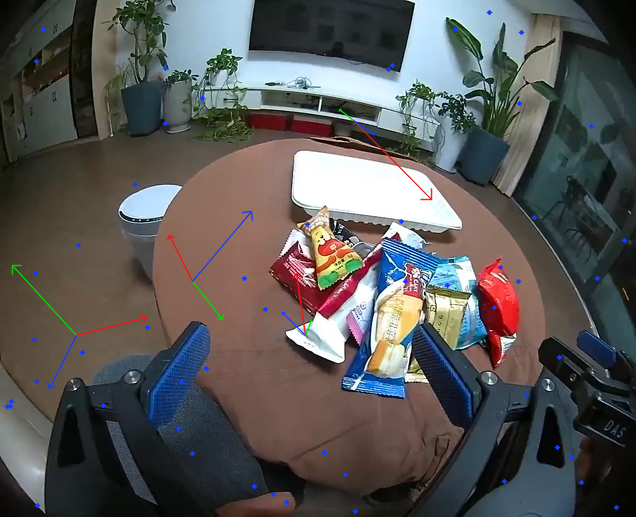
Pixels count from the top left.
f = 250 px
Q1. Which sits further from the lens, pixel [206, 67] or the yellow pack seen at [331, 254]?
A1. pixel [206, 67]

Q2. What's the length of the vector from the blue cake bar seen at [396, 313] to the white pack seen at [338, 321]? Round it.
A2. 2 in

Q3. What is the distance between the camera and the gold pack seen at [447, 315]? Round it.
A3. 7 in

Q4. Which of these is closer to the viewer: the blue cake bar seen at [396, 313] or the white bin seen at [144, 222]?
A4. the blue cake bar

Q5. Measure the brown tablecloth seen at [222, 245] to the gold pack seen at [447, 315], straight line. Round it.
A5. 10 in

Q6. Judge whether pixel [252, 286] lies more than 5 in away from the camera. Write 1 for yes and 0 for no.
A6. 1

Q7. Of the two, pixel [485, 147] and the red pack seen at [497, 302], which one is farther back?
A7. pixel [485, 147]

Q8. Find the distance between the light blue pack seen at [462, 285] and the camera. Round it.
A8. 9 in

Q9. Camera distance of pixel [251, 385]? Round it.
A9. 7 in

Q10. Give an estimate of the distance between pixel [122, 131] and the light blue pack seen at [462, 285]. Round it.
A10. 113 in

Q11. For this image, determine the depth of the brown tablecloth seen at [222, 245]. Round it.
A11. 11 in

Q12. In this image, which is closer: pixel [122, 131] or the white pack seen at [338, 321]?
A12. the white pack seen at [338, 321]

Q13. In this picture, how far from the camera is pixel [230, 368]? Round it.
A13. 7 in

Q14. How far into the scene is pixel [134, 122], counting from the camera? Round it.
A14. 59 in

